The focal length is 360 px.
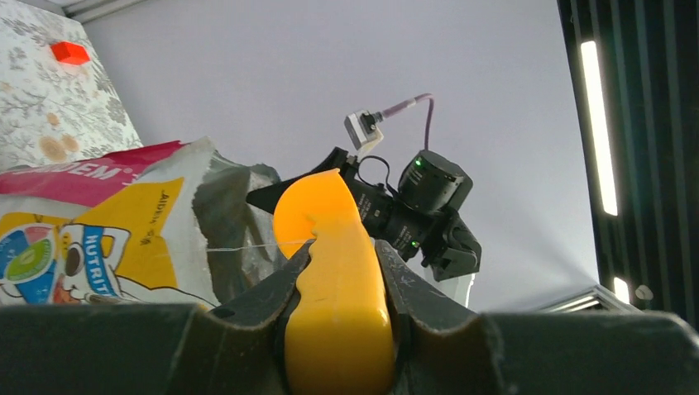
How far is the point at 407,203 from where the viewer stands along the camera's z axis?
1.331ft

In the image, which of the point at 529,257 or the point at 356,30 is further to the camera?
the point at 529,257

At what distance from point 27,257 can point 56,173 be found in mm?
90

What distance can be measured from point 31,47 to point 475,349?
0.752m

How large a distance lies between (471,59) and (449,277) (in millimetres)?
564

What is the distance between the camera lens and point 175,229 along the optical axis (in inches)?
10.60

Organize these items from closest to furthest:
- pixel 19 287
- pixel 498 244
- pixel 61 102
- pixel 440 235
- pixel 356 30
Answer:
pixel 19 287 → pixel 440 235 → pixel 61 102 → pixel 356 30 → pixel 498 244

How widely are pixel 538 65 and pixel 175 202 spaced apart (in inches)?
33.22

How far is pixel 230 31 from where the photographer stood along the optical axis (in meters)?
0.748

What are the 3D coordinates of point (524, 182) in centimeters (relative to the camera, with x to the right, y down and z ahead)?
(43.9, -3.8, 88.3)

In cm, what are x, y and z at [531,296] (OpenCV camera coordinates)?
(50.1, 27.2, 96.7)

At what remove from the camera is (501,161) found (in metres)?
0.866

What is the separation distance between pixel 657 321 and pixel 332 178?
0.165 metres

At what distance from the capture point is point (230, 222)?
0.393m

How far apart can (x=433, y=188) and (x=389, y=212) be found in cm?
5.8

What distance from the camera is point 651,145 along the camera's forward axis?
1.890 metres

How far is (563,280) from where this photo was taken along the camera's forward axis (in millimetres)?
959

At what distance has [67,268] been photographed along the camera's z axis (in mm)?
286

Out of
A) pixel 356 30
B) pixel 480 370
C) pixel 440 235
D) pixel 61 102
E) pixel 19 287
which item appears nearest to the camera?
pixel 480 370

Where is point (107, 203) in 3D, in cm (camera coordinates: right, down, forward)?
(-20.2, 0.5, 29.6)

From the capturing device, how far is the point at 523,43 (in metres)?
0.801

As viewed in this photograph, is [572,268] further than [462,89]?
Yes

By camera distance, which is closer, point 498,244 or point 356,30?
point 356,30
